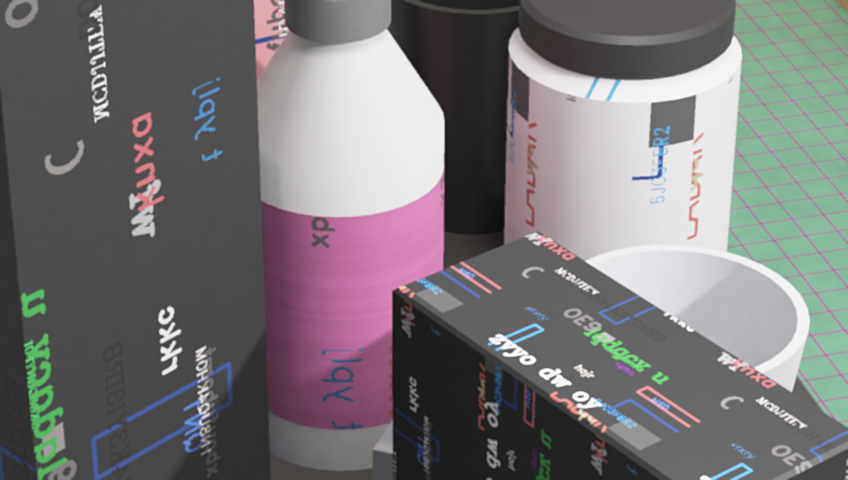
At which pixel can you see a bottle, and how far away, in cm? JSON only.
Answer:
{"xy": [341, 223], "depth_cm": 70.1}

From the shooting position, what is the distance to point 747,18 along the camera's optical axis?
2.80 meters

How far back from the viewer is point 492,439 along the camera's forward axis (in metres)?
0.47

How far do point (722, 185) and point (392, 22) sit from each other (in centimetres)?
12.4

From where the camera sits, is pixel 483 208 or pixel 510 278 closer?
pixel 510 278

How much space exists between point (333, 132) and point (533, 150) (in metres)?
0.11

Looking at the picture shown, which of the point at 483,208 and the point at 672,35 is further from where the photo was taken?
the point at 483,208

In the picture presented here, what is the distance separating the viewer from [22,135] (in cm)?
42.5

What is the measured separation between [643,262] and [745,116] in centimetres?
191.5

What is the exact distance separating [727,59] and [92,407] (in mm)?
364

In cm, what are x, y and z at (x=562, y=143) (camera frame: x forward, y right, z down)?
(77.6, 4.3, -3.0)

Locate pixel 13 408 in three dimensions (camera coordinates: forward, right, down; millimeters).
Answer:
(455, -75, 31)

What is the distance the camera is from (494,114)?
0.83 meters

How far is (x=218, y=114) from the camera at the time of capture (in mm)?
460

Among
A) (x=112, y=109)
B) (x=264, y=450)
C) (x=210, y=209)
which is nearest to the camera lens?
(x=112, y=109)

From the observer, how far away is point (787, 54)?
2.72 metres

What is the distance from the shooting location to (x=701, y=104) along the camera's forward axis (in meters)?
0.77

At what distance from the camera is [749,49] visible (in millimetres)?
2732
